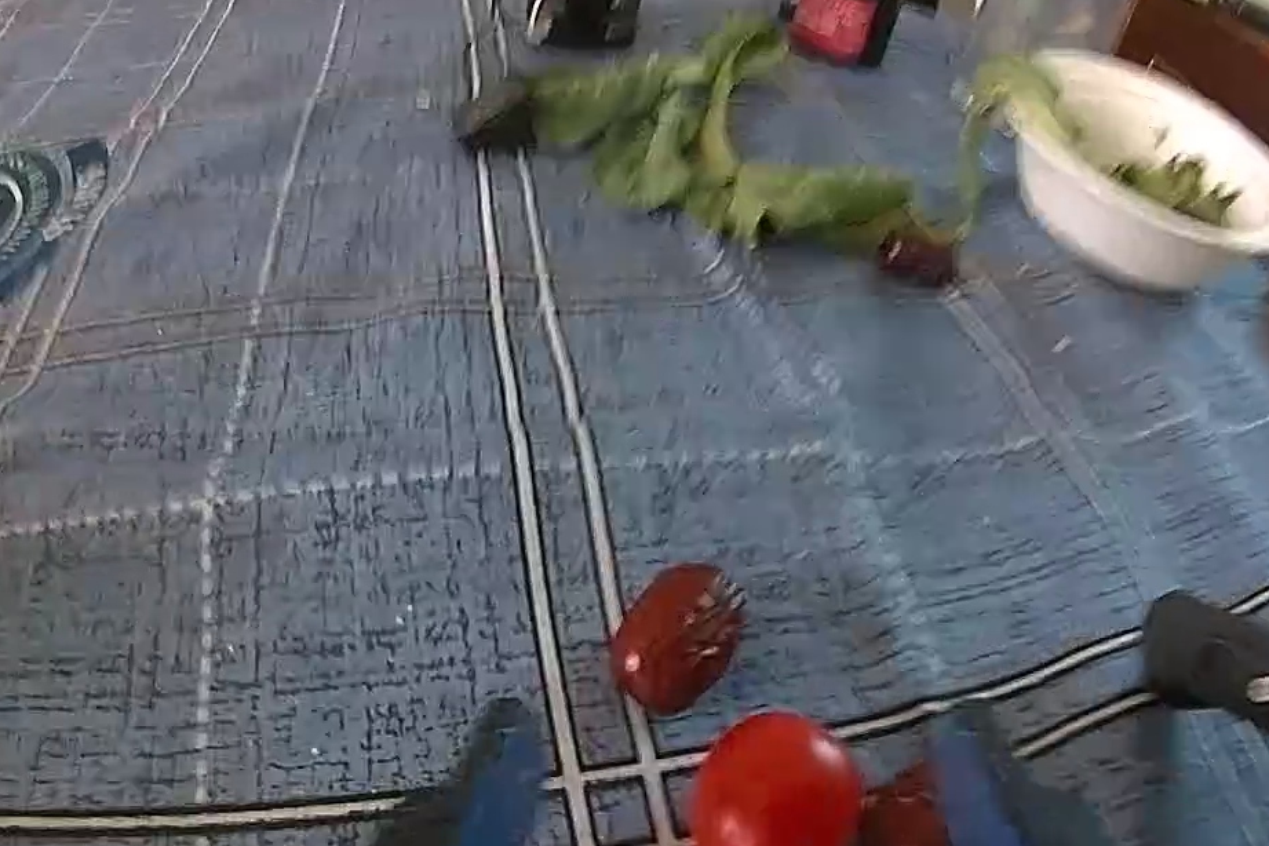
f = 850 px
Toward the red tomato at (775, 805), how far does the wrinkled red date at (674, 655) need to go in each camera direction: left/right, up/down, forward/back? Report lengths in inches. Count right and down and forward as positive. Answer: (0.7, 0.8, -1.0)
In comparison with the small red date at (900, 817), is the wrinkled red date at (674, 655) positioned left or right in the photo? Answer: left
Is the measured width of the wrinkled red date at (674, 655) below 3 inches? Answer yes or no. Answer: yes
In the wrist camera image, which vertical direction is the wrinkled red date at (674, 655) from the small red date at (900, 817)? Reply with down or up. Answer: up
